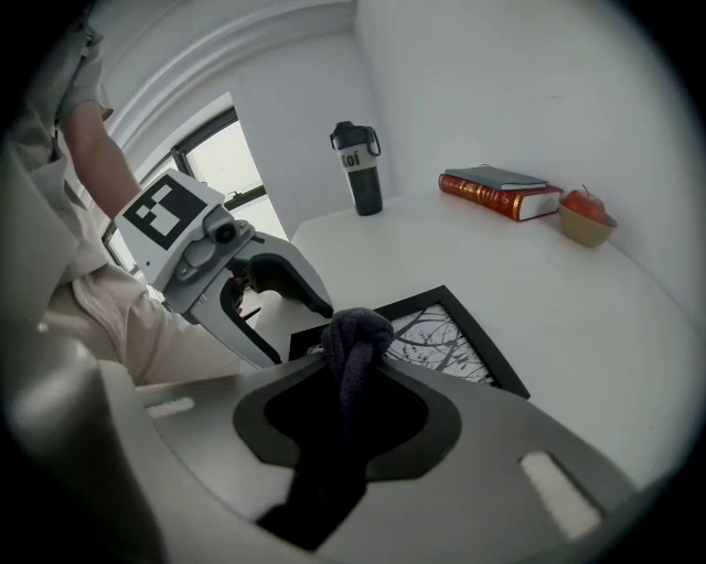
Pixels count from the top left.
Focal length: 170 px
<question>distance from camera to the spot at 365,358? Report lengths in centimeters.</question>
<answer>9.2</answer>
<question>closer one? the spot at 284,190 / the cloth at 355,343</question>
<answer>cloth at 355,343</answer>
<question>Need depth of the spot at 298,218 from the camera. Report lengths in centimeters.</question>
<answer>146.4</answer>
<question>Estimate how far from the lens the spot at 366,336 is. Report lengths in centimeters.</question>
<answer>10.1</answer>
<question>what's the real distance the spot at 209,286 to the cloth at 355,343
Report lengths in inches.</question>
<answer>5.1</answer>
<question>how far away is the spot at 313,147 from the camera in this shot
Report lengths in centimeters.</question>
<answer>111.3</answer>
